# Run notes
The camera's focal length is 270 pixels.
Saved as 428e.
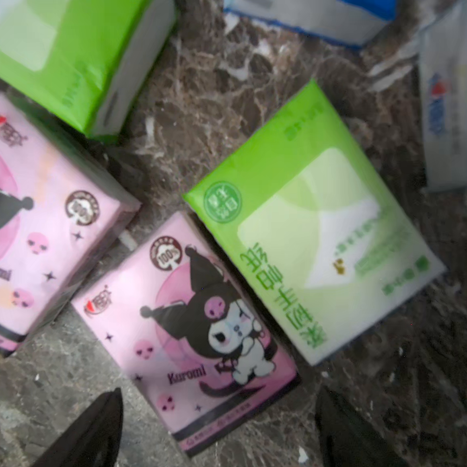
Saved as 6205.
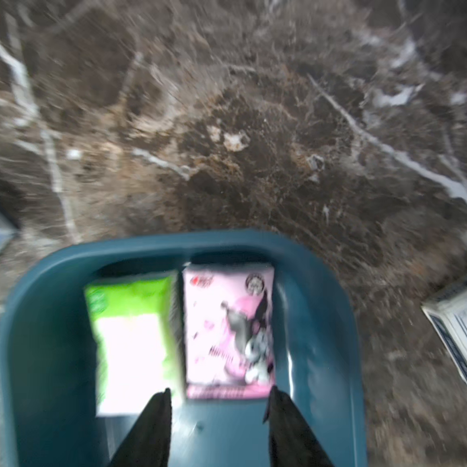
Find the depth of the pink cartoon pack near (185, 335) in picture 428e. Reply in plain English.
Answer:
Maybe 9.4 cm.
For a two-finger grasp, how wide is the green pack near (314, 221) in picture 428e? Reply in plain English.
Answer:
I'd estimate 5.1 cm.
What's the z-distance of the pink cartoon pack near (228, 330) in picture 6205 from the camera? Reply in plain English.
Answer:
Roughly 15.1 cm.
